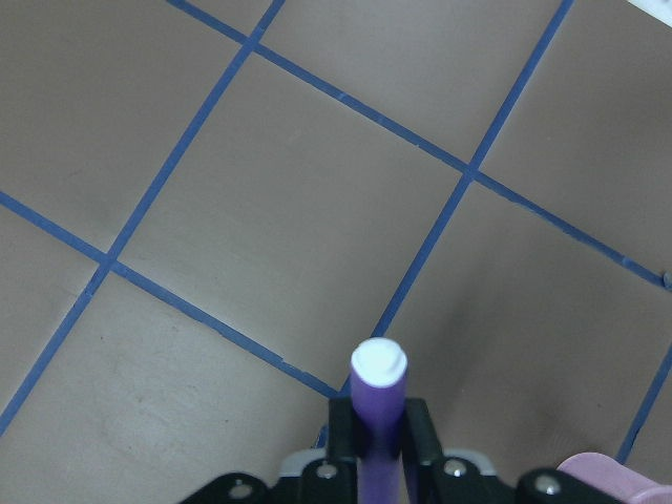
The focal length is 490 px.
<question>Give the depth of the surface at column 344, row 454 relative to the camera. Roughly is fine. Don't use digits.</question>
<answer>twelve centimetres</answer>
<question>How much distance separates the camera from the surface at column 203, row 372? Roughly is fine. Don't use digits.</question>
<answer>forty-two centimetres</answer>
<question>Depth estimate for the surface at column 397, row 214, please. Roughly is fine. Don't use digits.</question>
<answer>forty-five centimetres</answer>
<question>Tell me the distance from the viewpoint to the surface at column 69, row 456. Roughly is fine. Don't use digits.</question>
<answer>forty-one centimetres</answer>
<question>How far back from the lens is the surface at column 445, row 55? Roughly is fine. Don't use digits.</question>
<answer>forty-seven centimetres</answer>
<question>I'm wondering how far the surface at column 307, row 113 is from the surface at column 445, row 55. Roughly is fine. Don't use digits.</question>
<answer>fifteen centimetres</answer>
